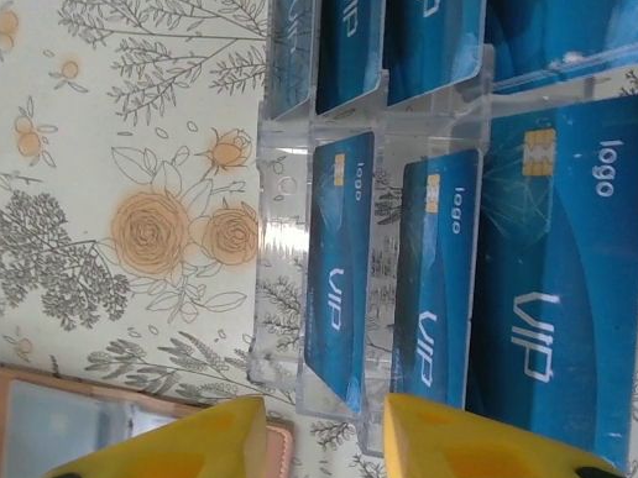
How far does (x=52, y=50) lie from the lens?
0.763ft

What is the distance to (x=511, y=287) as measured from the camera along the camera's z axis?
0.397ft

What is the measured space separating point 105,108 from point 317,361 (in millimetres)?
157

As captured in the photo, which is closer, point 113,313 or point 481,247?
point 481,247

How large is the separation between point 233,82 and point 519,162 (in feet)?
0.470

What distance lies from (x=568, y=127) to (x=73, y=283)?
0.226 metres

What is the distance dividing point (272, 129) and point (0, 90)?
0.470 feet

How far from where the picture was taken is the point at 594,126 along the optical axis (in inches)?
4.01

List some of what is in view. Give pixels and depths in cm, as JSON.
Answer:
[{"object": "credit cards", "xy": [434, 290], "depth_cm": 13.2}]

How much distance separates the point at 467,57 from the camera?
0.117 m

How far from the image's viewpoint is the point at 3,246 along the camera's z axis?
244mm

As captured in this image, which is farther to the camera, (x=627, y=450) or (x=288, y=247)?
(x=288, y=247)

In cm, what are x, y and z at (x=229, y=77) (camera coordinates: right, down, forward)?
(-4.1, -7.4, 21.9)

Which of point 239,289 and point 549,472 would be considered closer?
point 549,472

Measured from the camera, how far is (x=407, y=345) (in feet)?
0.498

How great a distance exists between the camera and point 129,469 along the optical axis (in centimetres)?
6.7

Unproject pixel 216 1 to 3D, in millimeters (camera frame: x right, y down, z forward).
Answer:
(-46, -108, 218)

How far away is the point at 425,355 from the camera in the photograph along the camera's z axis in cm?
13.7
